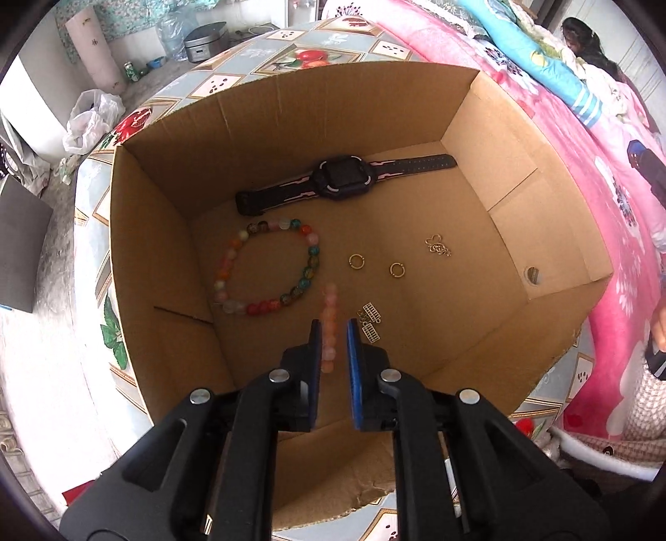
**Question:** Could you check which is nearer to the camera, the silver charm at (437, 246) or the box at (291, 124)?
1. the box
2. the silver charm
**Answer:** 1

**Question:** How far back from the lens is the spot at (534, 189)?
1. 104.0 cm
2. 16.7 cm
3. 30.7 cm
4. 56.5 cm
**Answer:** 2

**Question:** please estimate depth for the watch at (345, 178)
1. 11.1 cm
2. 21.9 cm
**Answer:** 2

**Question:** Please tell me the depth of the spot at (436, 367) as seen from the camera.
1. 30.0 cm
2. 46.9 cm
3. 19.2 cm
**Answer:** 3

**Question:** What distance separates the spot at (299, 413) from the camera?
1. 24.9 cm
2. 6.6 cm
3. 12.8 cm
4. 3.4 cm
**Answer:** 2

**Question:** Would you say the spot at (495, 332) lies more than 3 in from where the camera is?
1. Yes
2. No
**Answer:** 1

